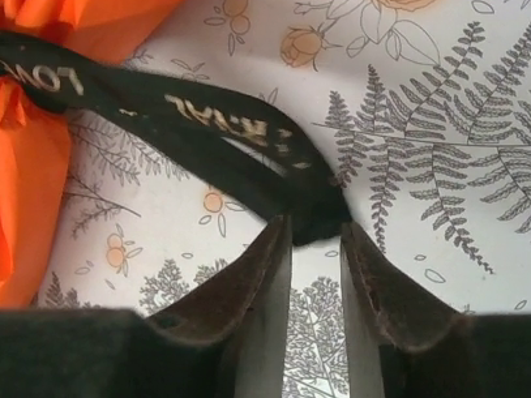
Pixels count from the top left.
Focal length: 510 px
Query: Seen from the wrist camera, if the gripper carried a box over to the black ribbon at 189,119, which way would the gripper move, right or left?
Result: left
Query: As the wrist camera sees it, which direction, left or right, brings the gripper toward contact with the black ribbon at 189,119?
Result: left
